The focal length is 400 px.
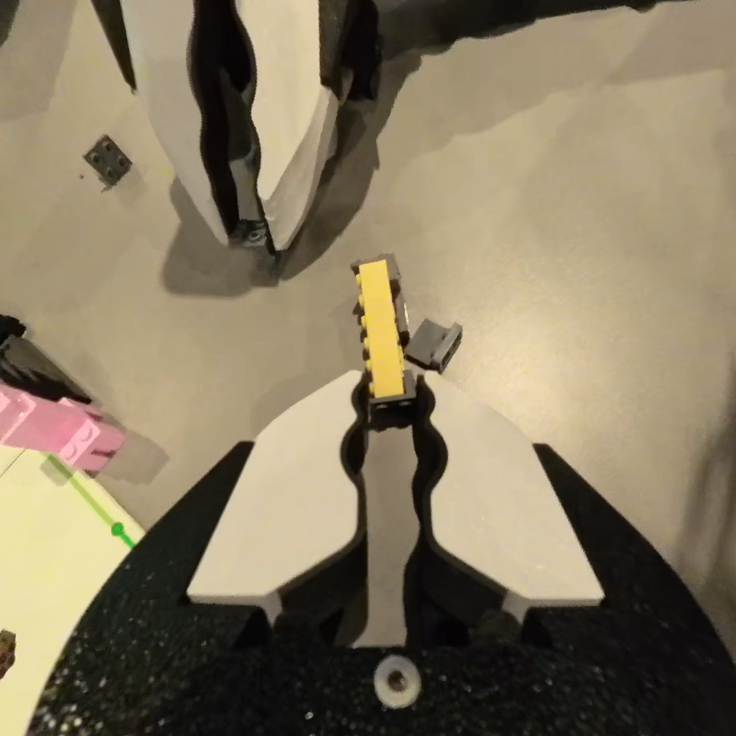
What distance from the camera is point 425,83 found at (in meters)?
0.202

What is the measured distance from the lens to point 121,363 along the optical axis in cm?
17.7

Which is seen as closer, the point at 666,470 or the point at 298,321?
the point at 666,470

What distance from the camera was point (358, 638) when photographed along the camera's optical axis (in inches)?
4.69

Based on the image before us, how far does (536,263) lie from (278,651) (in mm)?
152

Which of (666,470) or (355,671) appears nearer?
(355,671)

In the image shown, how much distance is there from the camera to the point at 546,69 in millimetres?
191

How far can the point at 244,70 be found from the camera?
0.588ft

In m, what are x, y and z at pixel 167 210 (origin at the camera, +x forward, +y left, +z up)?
(0.204, 0.094, 0.073)

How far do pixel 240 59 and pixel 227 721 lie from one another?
210mm

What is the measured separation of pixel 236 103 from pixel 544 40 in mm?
145

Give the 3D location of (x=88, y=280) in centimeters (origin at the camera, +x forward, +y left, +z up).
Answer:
(19.7, 12.7, 3.8)

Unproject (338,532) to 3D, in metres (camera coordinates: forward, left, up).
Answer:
(0.071, 0.005, -0.031)

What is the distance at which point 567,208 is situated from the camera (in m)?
0.162

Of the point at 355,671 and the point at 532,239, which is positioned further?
the point at 532,239

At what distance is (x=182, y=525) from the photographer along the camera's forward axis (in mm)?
74

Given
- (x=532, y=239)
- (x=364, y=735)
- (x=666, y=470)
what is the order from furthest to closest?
1. (x=532, y=239)
2. (x=666, y=470)
3. (x=364, y=735)

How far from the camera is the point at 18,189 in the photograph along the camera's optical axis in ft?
0.755

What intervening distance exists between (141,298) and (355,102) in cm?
13.7

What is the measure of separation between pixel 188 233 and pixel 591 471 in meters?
0.196

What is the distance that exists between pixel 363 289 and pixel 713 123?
0.160 meters

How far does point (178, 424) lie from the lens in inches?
6.32

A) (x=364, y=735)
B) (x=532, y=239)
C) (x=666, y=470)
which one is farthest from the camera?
(x=532, y=239)
